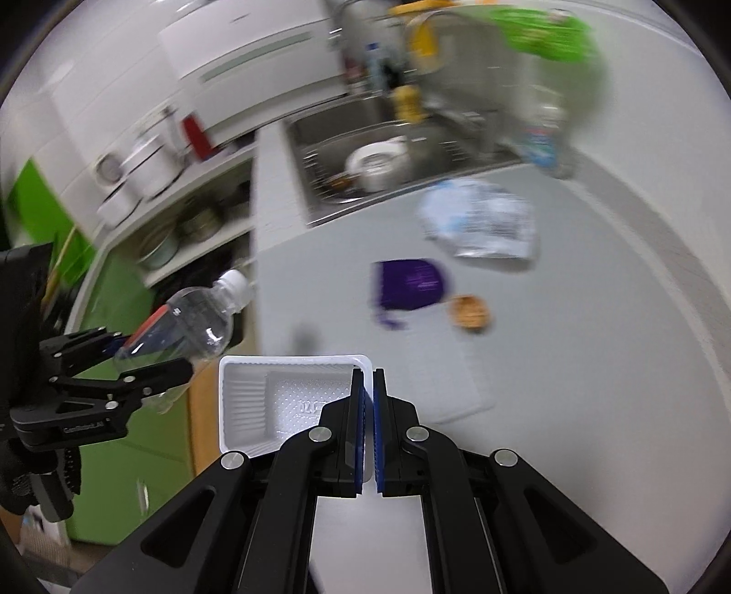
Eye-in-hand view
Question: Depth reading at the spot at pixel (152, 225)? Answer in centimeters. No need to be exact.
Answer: 121 cm

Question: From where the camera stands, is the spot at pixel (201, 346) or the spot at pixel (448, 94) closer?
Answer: The spot at pixel (201, 346)

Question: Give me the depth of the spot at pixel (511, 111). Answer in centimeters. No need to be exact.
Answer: 41 cm

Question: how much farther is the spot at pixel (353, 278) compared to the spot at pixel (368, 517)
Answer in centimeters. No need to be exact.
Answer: 14 cm

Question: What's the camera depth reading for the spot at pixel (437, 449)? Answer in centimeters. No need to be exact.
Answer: 7 cm

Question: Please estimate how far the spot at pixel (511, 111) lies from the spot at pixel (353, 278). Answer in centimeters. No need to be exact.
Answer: 49 cm

